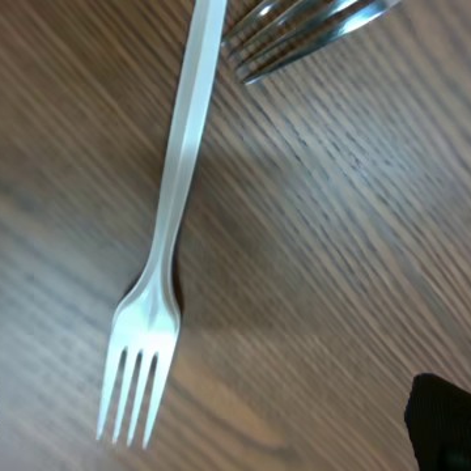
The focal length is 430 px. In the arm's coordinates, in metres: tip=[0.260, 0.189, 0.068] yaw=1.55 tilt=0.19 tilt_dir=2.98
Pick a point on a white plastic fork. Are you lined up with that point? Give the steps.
White plastic fork: at (147, 314)
Spot straight below the gripper: (196, 273)
Error right in the picture ≈ -0.020 m
Error up in the picture ≈ -0.017 m
Picture right, in the arm's axes = (cos(yaw), sin(yaw)) = (cos(1.55), sin(1.55)) = (0.021, 1.000)
Picture up, in the arm's axes = (-sin(yaw), cos(yaw)) = (-1.000, 0.021)
Move = error right * picture right + error up * picture up = -0.020 * (0.021, 1.000) + (-0.017) * (-1.000, 0.021) = (0.017, -0.020) m
New position = tip + move = (0.260, 0.189) + (0.017, -0.020) = (0.277, 0.169) m
Distance to move = sqrt(0.017^2 + (-0.020)^2) = 0.026 m
Lined up (within 0.02 m)? 0.026 >= 0.02, so no
